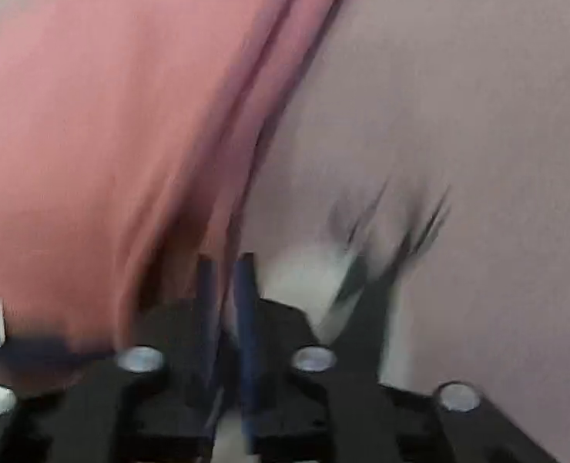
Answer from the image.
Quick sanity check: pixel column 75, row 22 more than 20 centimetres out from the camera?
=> yes
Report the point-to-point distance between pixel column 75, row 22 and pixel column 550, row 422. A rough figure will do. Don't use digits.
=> thirty-six centimetres
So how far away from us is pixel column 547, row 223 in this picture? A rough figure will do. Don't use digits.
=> eleven centimetres
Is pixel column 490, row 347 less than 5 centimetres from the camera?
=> no
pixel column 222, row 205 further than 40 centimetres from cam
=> no
